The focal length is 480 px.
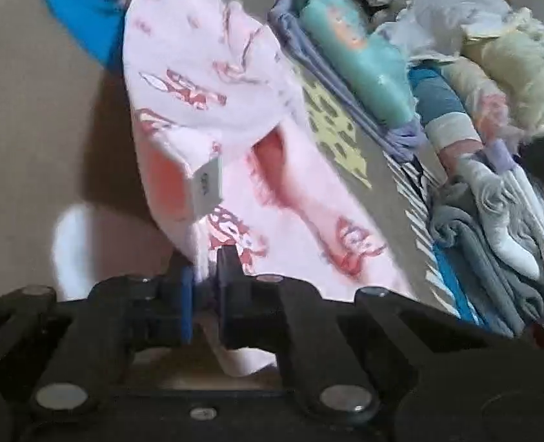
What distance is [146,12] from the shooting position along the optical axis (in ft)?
0.918

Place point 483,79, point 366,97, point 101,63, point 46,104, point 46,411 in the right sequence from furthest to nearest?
point 483,79 > point 366,97 > point 101,63 > point 46,104 > point 46,411

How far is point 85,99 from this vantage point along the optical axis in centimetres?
21.3

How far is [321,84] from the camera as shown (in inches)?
22.01

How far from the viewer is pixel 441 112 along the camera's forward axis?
38.79 inches

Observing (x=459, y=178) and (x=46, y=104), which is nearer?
(x=46, y=104)

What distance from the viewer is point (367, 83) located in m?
0.558

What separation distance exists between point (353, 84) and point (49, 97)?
1.423ft

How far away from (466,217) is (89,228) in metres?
0.517

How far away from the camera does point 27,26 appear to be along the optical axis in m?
0.200

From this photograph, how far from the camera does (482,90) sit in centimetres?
96.3

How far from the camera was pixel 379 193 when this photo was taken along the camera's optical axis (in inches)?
20.15

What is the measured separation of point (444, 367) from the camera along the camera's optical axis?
72 millimetres

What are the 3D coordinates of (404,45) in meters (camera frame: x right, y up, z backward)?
(0.351, 0.434, -1.142)

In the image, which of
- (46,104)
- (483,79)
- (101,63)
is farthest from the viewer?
(483,79)

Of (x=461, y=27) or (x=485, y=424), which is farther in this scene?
(x=461, y=27)

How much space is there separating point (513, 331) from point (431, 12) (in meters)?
0.895

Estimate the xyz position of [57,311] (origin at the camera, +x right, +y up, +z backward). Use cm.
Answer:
(-4.0, -1.9, -8.5)

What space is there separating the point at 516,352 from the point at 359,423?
3.3 centimetres

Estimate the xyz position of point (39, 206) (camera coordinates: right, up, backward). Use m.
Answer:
(-0.087, 0.003, -0.166)

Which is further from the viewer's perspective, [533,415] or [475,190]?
[475,190]

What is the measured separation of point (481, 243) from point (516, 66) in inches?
21.74

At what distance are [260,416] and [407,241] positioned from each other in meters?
0.463
